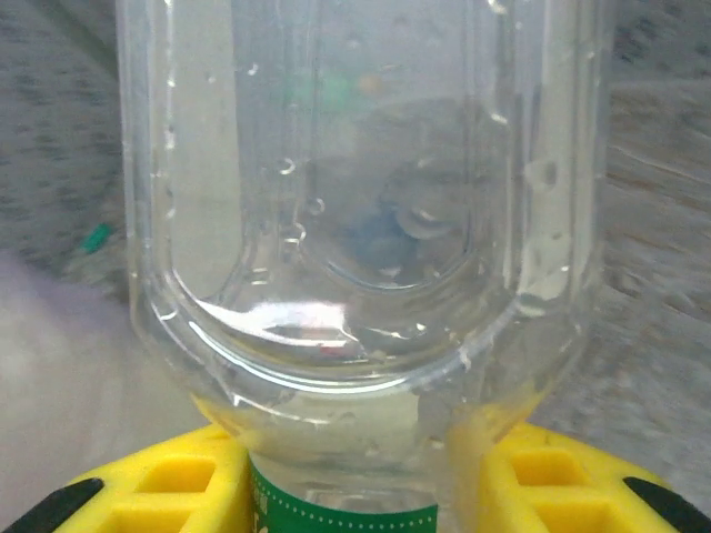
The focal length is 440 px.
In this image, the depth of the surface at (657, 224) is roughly 37.1cm.
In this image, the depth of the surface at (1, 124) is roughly 64.3cm.
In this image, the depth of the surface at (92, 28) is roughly 69.4cm.
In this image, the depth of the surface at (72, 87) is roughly 71.4cm.
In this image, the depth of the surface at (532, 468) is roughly 7.1cm.
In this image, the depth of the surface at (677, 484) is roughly 29.6cm.
